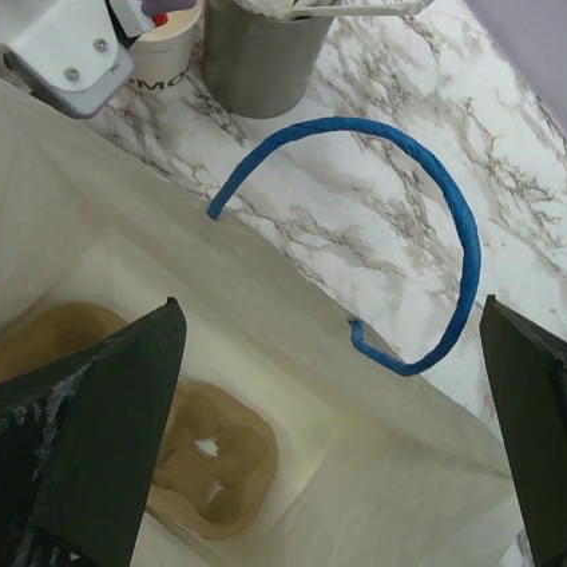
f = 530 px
Question: What about the bag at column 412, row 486, within 400 millimeters of the jaw tips? (Y/N)
Answer: Y

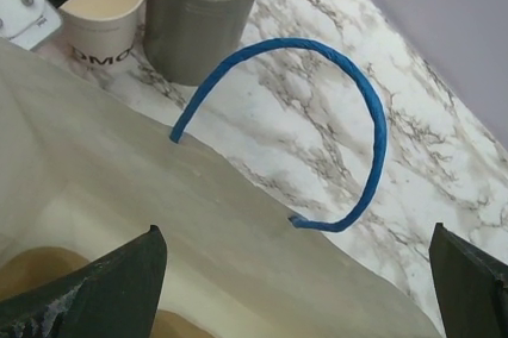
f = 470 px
Question: What about the bag at column 308, row 319, within 200 millimeters of the jaw tips? (Y/N)
Answer: N

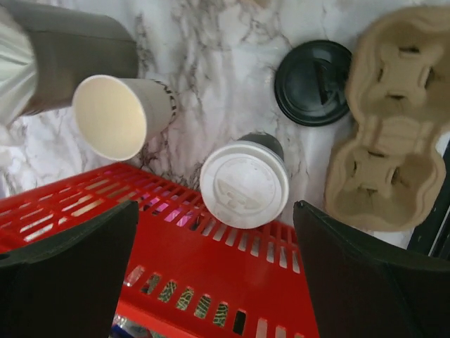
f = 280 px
Question: What about the red basket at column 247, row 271, within 100 millimeters of the jaw tips? (Y/N)
Answer: N

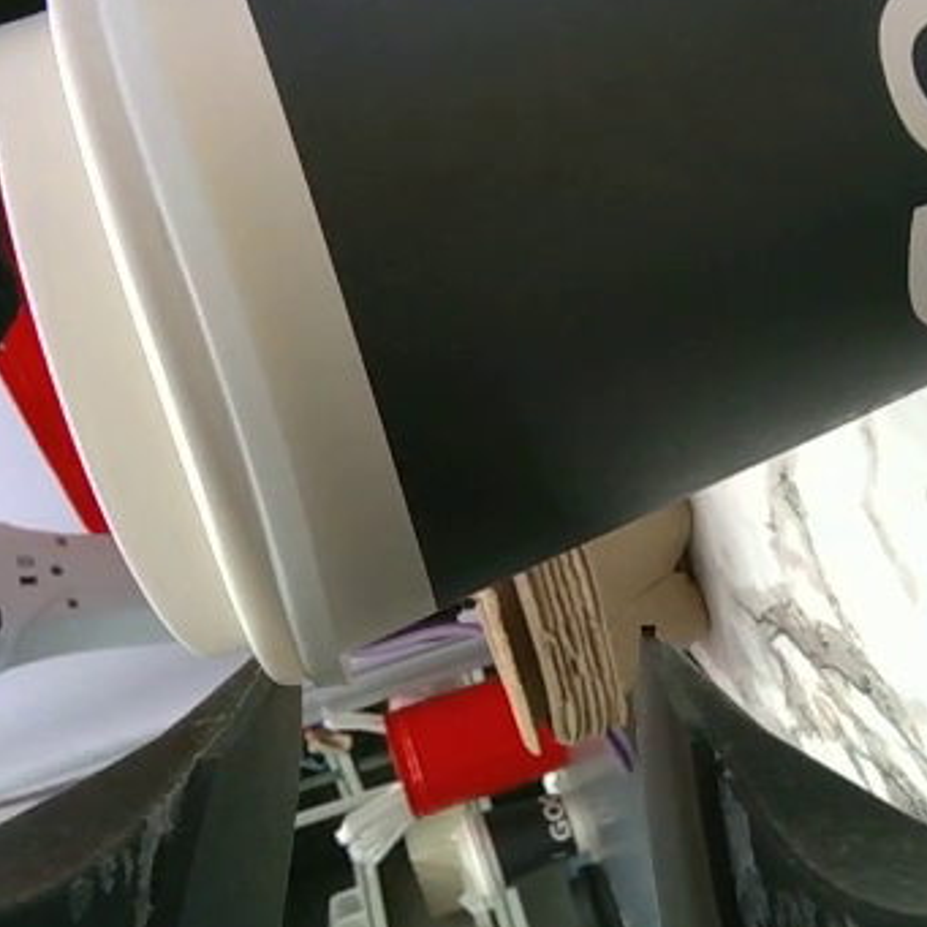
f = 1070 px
Question: What about the brown cup carrier at column 566, row 621, within 100 millimeters of the jaw tips? (Y/N)
Answer: N

